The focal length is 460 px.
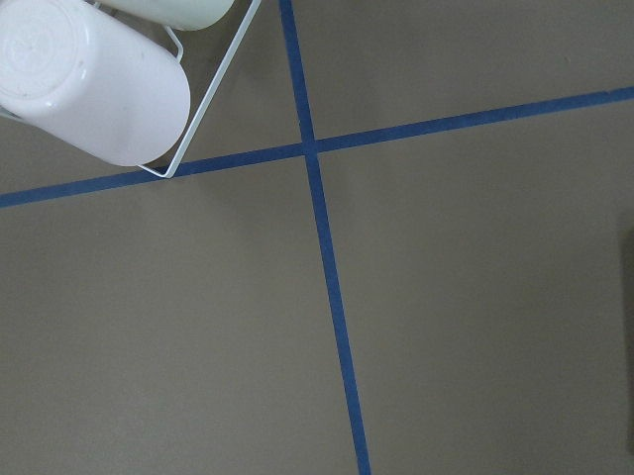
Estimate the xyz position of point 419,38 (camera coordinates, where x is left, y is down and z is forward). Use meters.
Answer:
(-0.077, -0.154, 0.350)

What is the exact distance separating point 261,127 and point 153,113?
12.3 centimetres

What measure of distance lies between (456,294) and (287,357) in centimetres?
14.4

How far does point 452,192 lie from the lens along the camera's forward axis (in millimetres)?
360

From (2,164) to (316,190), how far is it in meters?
0.245

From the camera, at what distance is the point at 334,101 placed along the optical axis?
35.4 centimetres

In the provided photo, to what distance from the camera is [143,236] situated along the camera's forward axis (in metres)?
0.361

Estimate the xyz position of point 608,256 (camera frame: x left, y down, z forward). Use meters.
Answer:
(-0.230, 0.013, 0.363)

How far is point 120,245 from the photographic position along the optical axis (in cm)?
36.2

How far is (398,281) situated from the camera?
365 mm

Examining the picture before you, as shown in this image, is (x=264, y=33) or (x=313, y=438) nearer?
(x=264, y=33)

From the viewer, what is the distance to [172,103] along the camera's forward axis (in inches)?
9.98

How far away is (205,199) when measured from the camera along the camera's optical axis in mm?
359

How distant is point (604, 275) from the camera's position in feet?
1.195

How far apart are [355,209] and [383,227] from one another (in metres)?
0.027

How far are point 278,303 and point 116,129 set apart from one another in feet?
0.611

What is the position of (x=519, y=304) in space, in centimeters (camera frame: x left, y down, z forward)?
(-16.1, 5.1, 36.7)

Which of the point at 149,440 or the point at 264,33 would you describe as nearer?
the point at 264,33

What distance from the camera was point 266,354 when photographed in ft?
1.212
